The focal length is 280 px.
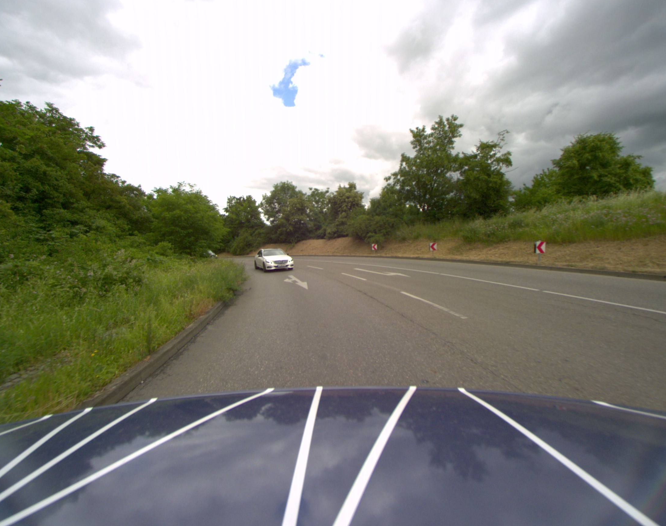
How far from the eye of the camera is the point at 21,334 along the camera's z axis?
3755 millimetres

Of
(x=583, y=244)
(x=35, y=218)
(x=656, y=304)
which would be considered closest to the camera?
(x=656, y=304)

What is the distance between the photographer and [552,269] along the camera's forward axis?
11.0 meters

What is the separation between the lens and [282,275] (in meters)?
15.6

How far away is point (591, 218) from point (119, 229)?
24.1 m

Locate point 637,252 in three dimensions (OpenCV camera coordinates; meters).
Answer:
(11.18, -0.40, 10.77)

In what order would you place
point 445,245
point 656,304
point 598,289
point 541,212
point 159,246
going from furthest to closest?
point 445,245, point 541,212, point 159,246, point 598,289, point 656,304

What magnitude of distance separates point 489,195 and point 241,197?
40.4 metres

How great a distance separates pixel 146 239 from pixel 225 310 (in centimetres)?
1064

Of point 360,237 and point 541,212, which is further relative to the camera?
point 360,237

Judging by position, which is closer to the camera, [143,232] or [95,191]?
[95,191]

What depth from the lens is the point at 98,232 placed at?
12875 mm

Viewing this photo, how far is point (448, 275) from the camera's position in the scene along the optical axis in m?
11.7

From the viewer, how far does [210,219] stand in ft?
53.1

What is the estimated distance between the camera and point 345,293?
367 inches

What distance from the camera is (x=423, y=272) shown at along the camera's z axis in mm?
13109

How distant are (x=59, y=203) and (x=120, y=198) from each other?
3.09m

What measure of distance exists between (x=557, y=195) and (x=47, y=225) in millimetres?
33440

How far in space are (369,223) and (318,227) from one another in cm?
1466

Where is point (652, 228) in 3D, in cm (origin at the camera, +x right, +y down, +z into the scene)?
(1196, -132, 1092)

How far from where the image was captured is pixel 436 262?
1727 centimetres

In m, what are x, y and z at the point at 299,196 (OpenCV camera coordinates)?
(-4.68, -9.19, 37.44)

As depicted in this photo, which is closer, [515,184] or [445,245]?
[445,245]
